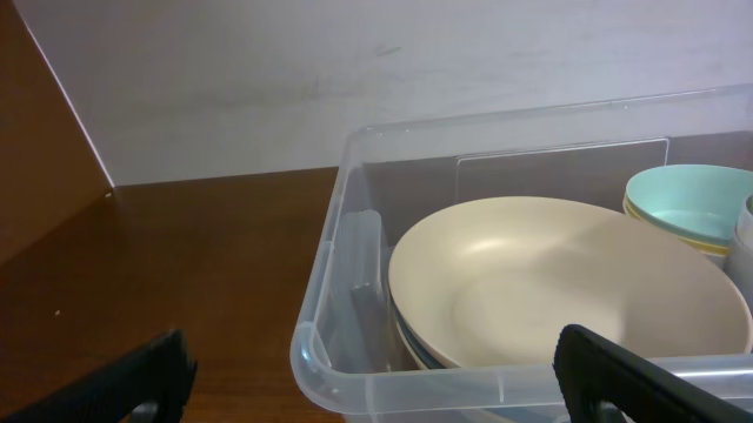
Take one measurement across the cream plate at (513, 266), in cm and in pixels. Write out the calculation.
True size ≈ 20.4 cm
Edges: (391, 286), (720, 270)
Size in the image = sqrt((720 - 391)^2 + (286 - 270)^2) = 329 px
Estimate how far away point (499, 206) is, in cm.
33.4
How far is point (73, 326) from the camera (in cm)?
37.1
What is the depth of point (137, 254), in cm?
48.0
